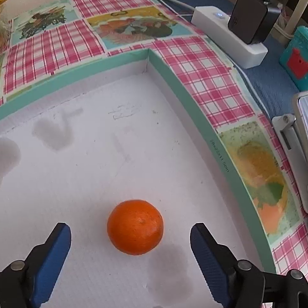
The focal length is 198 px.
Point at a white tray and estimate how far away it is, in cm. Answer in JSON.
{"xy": [198, 121], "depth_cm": 14.4}
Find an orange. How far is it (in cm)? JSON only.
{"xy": [135, 227], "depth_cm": 11.4}
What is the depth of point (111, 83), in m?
0.18
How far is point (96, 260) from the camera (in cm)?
13.6
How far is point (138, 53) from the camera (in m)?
0.16
